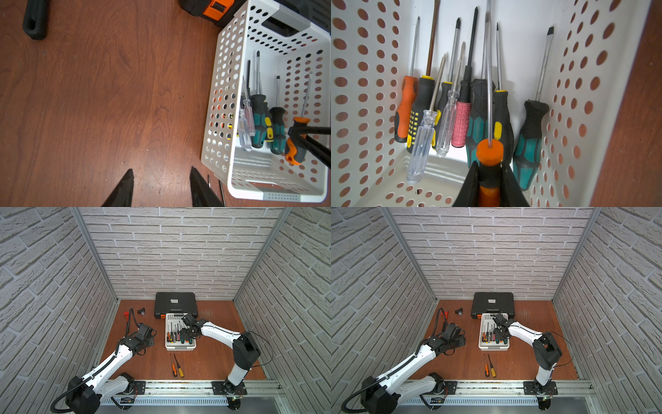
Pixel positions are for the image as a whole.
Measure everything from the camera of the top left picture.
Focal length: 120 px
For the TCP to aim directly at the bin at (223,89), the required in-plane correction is 11.1 centimeters to the right and 2.0 centimeters up.
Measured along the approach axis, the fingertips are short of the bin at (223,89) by 13.4 centimeters.
